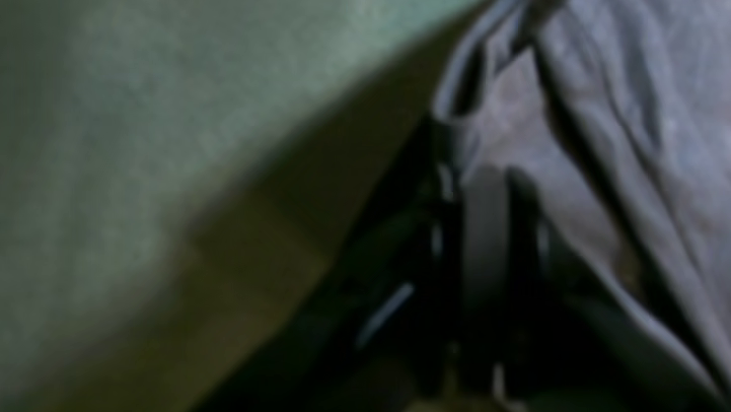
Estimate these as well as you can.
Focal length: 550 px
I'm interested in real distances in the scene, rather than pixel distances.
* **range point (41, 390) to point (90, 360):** 0.009 meters
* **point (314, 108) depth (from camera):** 0.134 meters
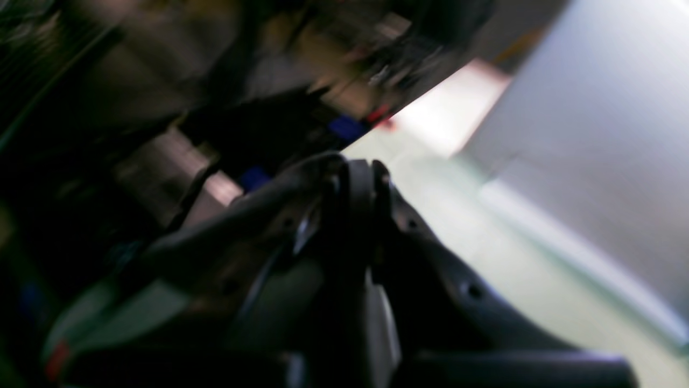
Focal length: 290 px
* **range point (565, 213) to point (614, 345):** 0.280 meters
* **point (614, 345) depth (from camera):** 0.466 meters
